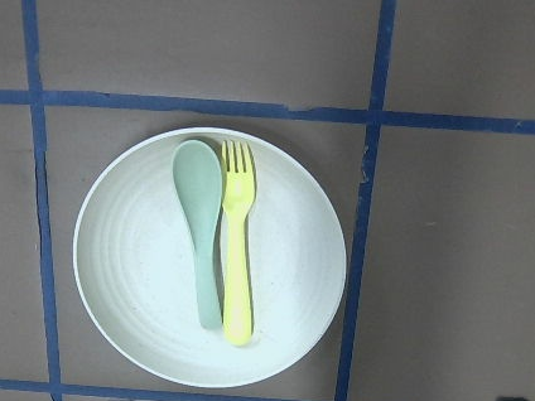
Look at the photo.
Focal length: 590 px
To tow the plate near (133, 252) toward the nearer side edge of the picture, do you pull it right?
Answer:
No
Is a leftward sweep from the image centre the one that risks meeting the blue tape grid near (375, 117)?
Answer:
No
